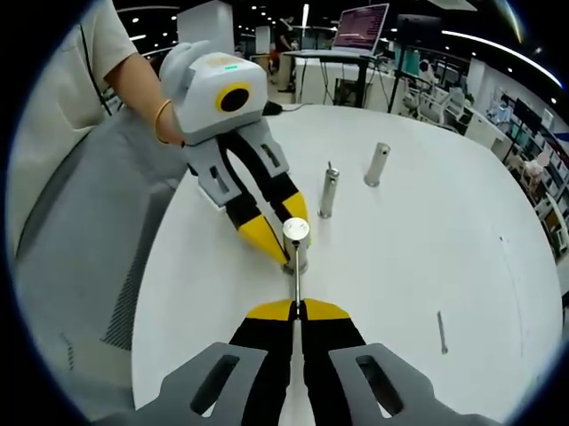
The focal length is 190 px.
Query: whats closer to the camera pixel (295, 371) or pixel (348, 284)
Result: Pixel (295, 371)
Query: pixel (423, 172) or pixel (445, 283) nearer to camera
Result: Pixel (445, 283)
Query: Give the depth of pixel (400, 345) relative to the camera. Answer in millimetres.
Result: Around 126 millimetres
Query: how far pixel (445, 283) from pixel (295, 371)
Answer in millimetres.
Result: Around 192 millimetres
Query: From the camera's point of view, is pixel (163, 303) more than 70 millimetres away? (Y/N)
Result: Y
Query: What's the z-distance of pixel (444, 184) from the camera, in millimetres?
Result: Around 273 millimetres
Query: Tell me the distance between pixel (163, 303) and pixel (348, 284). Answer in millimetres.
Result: Around 194 millimetres
